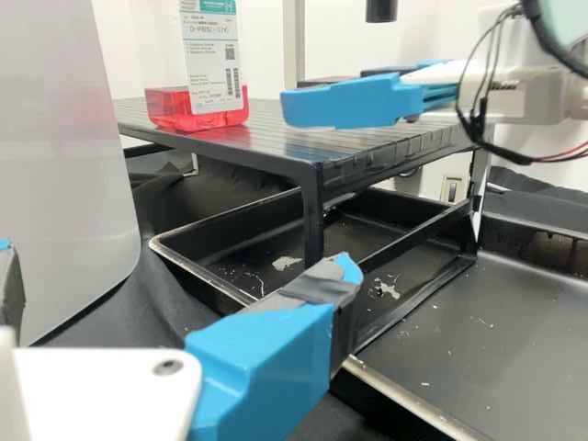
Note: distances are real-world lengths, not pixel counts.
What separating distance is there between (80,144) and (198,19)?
0.138 metres

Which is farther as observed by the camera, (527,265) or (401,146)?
(527,265)

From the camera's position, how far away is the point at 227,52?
0.346 metres

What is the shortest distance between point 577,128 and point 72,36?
2.164ft

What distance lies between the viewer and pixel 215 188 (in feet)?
2.287

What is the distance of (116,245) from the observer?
1.266ft

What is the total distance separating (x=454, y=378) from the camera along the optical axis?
0.283 m

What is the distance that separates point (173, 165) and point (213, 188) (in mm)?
194

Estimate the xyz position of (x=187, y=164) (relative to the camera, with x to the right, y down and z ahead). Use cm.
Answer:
(-21.7, -11.9, 85.6)

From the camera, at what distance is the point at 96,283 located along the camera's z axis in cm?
37.2

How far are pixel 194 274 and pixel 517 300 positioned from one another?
280mm

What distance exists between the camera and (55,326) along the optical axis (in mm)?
340

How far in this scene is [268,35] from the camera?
0.920 metres

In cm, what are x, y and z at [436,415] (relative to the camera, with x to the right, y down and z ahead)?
(6.9, 9.3, 19.9)

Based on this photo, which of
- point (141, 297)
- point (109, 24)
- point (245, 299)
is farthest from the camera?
point (109, 24)

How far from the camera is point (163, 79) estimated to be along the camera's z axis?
34.3cm

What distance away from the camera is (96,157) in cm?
35.2

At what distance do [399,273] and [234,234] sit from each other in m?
0.186

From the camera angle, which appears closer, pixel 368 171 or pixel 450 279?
pixel 368 171

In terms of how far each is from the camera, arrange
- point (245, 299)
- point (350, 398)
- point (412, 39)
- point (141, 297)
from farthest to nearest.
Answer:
point (412, 39) > point (141, 297) > point (245, 299) > point (350, 398)

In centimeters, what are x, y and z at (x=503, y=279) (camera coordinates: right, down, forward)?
(20.0, 5.5, 39.5)

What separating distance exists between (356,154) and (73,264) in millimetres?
254

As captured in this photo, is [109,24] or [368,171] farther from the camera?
[109,24]
